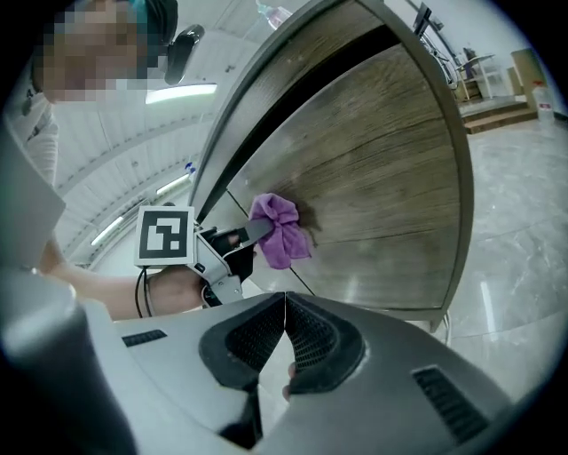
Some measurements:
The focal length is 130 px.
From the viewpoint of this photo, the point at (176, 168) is 3.14 metres away.
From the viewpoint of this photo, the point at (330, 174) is 0.16 metres away.
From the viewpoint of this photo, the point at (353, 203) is 0.17 metres away.
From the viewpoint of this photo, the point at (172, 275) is 0.12 metres away.
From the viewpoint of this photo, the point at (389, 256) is 0.18 metres away.
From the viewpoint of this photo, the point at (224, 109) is 0.15 metres away.
